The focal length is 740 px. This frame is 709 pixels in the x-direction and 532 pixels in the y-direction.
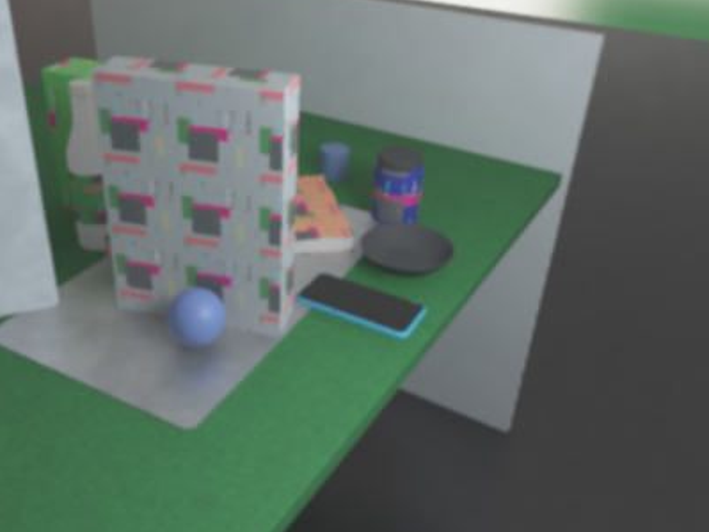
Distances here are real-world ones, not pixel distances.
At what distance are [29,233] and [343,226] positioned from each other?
1.419 feet

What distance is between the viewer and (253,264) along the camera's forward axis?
32.42 inches

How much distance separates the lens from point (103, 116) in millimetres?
764

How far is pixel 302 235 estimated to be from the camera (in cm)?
103.4

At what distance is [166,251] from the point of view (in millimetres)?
838

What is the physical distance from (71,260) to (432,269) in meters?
0.49

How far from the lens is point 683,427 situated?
1713 millimetres

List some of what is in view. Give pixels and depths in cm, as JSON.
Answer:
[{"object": "bowl", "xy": [407, 249], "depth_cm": 106.4}, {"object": "jar", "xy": [397, 185], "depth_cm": 107.5}, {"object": "ball", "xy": [196, 317], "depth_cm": 80.1}, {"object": "box", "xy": [199, 185], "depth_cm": 78.5}]

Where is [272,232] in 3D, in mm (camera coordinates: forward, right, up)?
(798, -89, 37)

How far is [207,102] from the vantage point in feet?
2.41

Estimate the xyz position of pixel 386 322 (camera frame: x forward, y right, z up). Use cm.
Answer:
(89.6, 3.7, -6.8)

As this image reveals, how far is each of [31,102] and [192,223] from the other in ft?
2.96

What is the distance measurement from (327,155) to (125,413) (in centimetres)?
62.7

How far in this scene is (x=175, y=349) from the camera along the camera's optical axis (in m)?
0.83

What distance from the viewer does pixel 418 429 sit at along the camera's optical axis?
1635 mm
